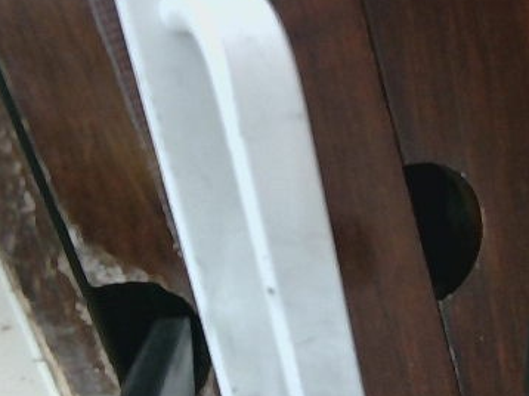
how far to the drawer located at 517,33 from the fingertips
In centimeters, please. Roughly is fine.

9 cm.

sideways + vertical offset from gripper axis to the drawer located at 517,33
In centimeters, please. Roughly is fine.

Right by 4 cm, up by 7 cm.

